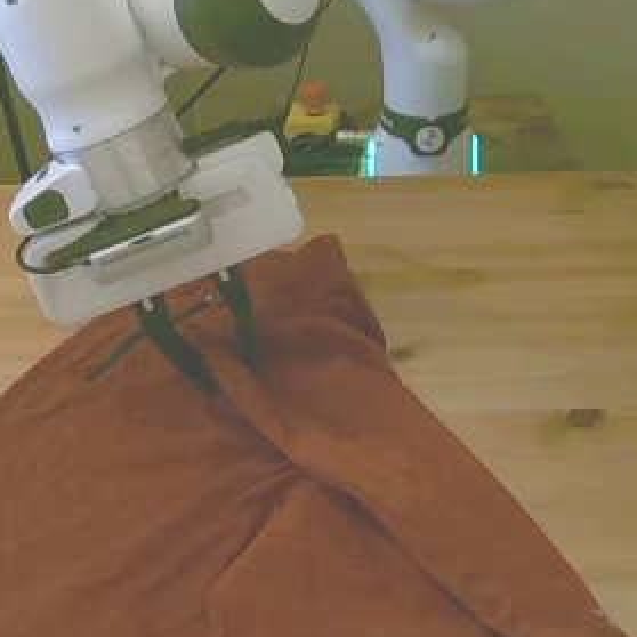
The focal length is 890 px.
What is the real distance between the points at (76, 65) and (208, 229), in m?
0.149
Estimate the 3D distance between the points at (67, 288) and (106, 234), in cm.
5.1
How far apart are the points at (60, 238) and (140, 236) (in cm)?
5.5
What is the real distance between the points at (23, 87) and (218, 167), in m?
0.137
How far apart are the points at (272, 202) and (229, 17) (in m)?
0.144
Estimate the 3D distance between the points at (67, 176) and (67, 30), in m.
0.097
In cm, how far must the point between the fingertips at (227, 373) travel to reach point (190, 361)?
3.5
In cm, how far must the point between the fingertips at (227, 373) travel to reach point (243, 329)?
4.8
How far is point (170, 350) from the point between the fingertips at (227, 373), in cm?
5.3
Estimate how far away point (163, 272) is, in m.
0.646
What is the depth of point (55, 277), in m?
0.639
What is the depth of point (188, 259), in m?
0.643
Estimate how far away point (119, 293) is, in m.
0.649
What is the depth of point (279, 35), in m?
0.553
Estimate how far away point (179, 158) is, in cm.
60.9
